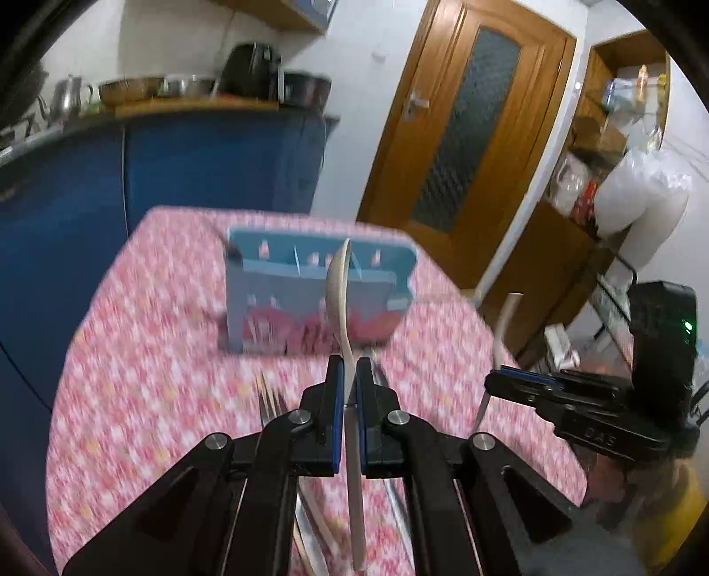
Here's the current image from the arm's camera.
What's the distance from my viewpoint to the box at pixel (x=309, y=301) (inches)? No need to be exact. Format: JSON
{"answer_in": 9}
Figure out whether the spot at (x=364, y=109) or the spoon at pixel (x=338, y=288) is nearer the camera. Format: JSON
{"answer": "spoon at pixel (x=338, y=288)"}
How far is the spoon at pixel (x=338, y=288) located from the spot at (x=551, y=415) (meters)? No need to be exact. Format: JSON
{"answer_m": 0.16}
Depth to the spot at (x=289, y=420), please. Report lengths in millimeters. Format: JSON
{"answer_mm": 77}
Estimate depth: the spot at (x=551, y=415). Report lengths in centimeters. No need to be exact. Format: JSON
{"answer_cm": 13}
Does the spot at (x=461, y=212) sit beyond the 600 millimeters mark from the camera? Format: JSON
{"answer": true}
